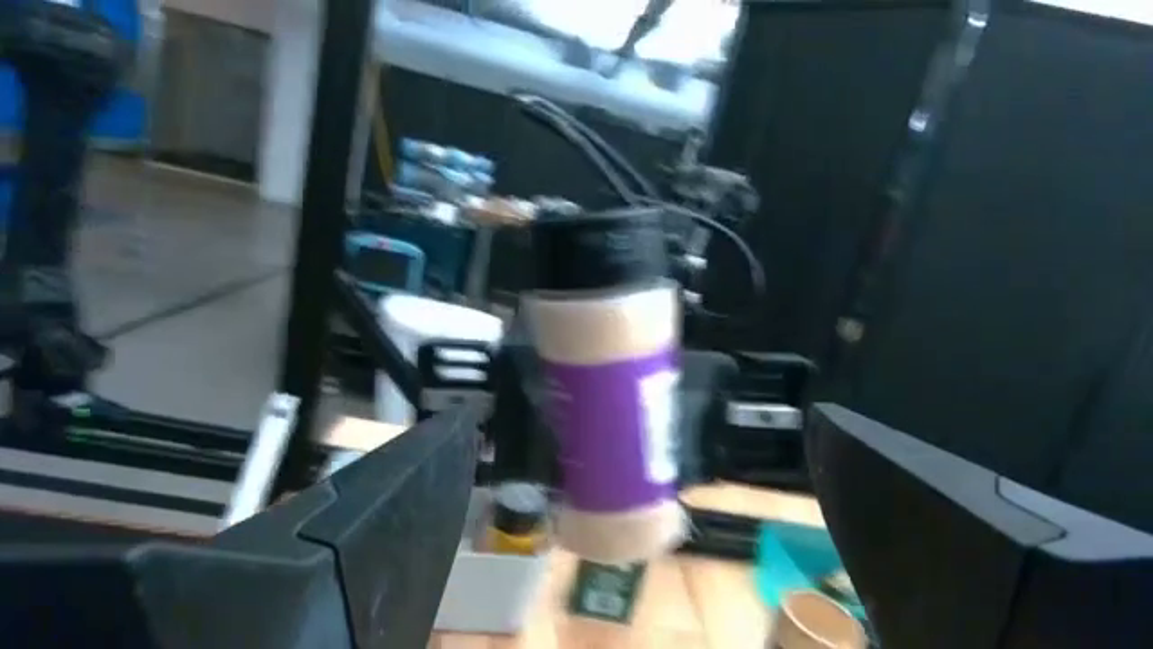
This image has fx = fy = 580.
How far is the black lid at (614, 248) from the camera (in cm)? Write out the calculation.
Real size ~ 4.0 cm
Edge pixels: (533, 255), (664, 244)
Apparent size = sqrt((664 - 533)**2 + (255 - 244)**2) = 131 px
Distance from the camera = focal length * real size / apparent size = 580 * 4.0 / 131 = 17.7 cm
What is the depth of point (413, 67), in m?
4.122
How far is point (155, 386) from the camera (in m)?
2.223
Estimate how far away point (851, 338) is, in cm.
129.8
